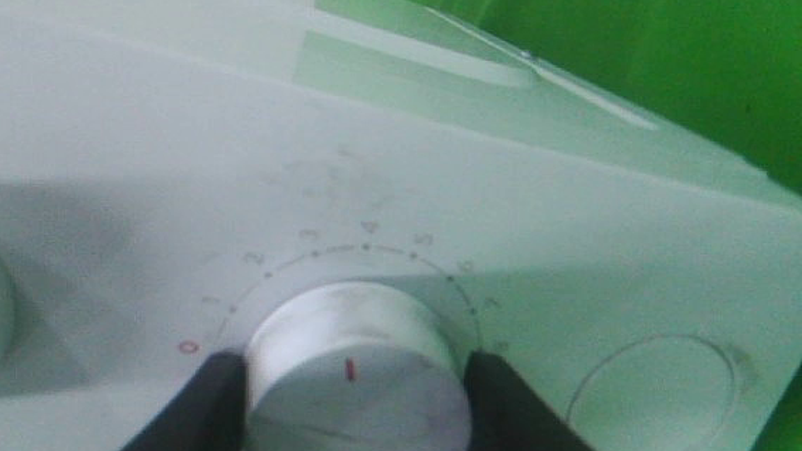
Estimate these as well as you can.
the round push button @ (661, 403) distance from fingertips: 6.1 cm
